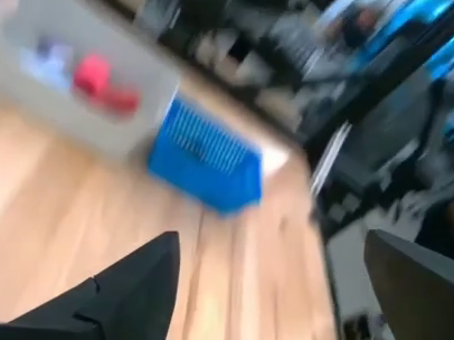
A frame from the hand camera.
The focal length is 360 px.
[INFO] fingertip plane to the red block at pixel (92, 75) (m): 0.34
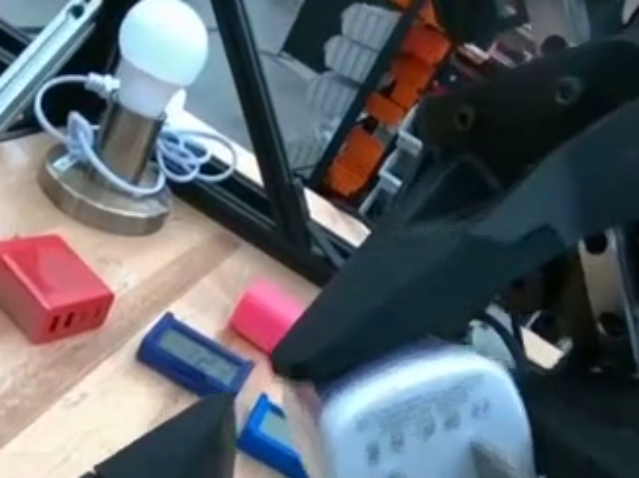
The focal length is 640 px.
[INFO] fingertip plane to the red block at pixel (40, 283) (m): 0.22
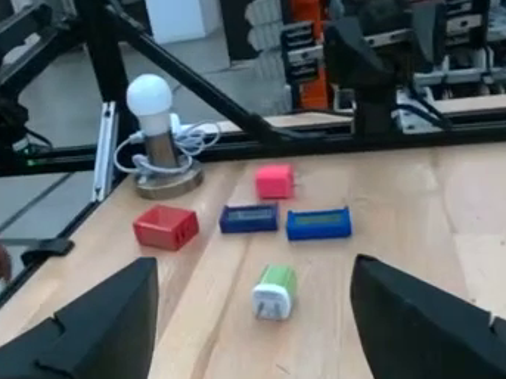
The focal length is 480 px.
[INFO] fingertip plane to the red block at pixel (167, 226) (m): 0.36
